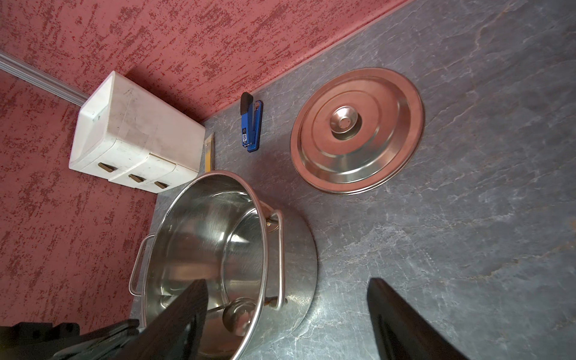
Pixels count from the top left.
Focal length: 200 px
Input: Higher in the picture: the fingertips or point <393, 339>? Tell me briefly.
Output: In the picture, the fingertips appear higher than point <393, 339>.
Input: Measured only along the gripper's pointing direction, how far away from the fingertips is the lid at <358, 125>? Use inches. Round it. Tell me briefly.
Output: 13 inches or so.
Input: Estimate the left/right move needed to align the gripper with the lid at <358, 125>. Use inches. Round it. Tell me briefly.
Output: Estimate: 5 inches right.
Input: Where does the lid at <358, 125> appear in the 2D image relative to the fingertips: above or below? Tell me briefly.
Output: The lid at <358, 125> appears above the fingertips in the 2D image.
